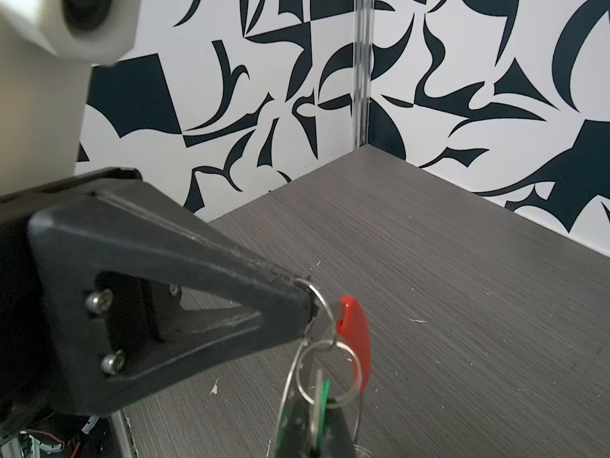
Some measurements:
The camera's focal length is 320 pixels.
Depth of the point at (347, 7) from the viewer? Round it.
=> 74 cm
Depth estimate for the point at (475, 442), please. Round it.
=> 34 cm
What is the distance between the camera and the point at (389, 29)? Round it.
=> 73 cm
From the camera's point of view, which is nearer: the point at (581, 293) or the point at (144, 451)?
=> the point at (144, 451)
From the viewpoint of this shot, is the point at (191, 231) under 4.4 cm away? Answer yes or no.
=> no
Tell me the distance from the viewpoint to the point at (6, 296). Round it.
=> 8 cm
